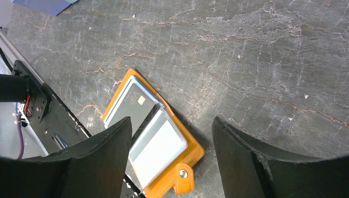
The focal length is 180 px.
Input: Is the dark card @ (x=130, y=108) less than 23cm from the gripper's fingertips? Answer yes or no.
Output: yes
